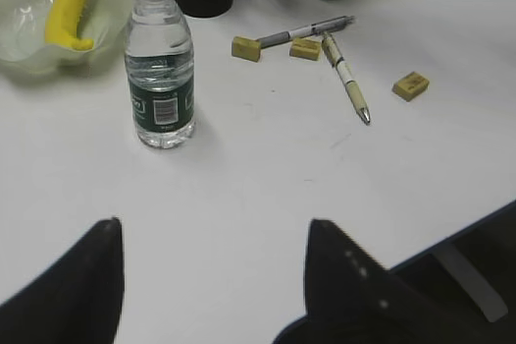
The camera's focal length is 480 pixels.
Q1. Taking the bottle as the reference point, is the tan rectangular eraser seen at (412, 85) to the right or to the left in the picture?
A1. right

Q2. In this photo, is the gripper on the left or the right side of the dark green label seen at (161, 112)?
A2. right

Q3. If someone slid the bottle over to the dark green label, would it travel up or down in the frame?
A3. down

